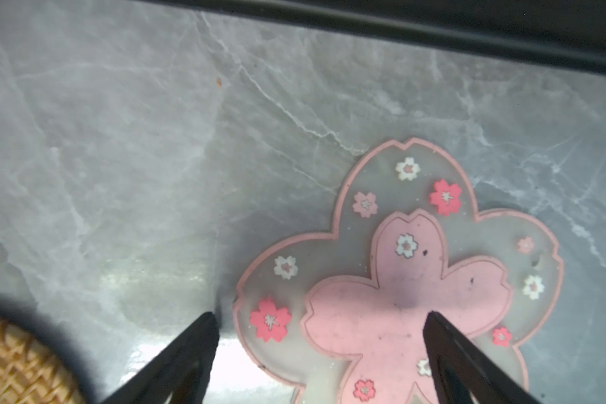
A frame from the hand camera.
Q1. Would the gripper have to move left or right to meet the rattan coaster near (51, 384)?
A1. left

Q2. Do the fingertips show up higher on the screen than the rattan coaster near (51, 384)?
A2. yes

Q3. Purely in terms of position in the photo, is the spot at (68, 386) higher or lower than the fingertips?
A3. lower

